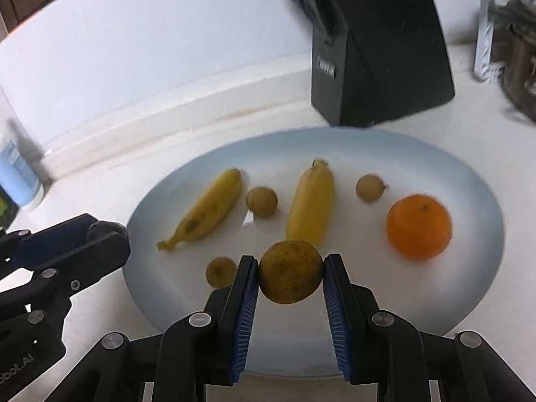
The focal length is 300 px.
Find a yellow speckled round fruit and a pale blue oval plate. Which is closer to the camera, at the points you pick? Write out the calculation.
Yellow speckled round fruit: at (291, 272), depth ≈ 11.1 cm
Pale blue oval plate: at (410, 307), depth ≈ 17.0 cm
Compare the depths: 11.1 < 17.0
Closer: yellow speckled round fruit
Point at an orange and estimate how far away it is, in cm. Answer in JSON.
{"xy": [419, 226], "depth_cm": 17.7}
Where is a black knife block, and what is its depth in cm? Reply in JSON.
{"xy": [374, 33], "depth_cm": 24.6}
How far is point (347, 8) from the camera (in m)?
0.22
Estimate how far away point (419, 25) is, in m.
0.25
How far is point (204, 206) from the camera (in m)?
0.24
